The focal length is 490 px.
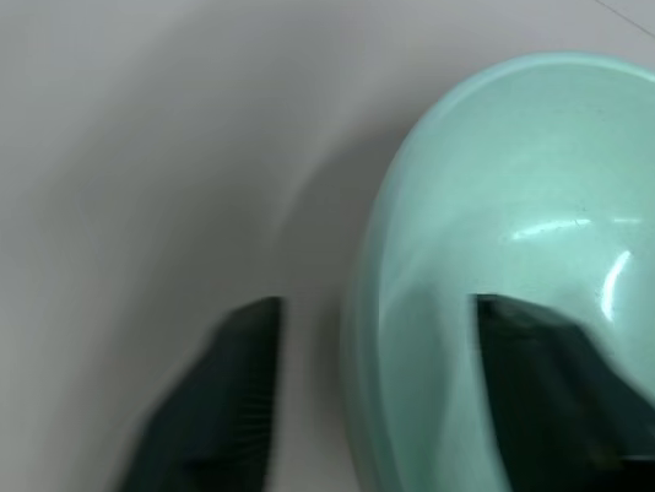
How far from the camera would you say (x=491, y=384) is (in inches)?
3.25

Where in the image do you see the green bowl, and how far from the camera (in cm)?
(536, 272), 14.4 cm

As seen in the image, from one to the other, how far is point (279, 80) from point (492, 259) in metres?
0.09

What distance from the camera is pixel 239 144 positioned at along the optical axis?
0.15 meters

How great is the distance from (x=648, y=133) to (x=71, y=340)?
0.529 ft

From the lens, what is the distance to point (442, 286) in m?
0.13

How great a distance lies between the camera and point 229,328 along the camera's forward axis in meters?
0.08

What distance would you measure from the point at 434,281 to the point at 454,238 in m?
0.01

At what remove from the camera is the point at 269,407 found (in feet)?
0.25

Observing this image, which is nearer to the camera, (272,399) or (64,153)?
(272,399)

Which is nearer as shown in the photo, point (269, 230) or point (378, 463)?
point (378, 463)

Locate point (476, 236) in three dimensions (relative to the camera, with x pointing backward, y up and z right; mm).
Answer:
(-136, 3, 42)

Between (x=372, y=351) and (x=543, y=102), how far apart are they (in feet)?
0.27

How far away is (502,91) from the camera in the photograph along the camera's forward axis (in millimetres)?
109

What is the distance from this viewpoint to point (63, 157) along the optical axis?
0.436ft

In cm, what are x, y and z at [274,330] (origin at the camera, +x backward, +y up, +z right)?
(-8.4, -1.5, -0.9)

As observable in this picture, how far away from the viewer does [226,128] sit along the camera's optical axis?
148 millimetres

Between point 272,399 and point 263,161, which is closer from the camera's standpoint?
point 272,399
